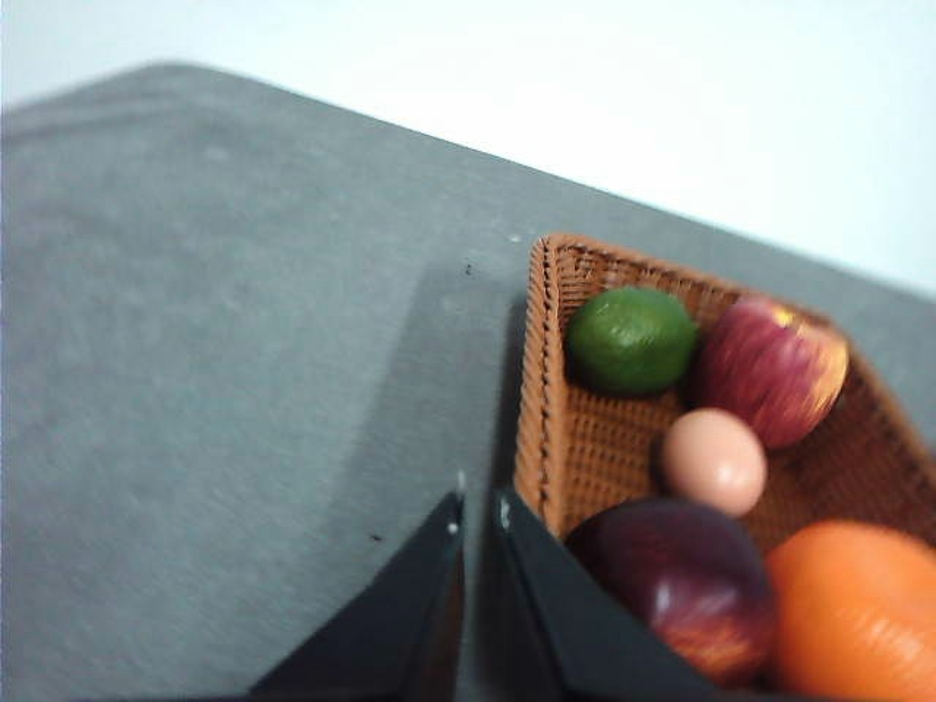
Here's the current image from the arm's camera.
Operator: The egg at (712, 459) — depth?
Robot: 28.9 centimeters
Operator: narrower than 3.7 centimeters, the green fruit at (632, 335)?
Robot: no
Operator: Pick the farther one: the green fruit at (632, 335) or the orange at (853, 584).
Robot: the green fruit
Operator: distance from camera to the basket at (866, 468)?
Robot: 32.6 centimeters
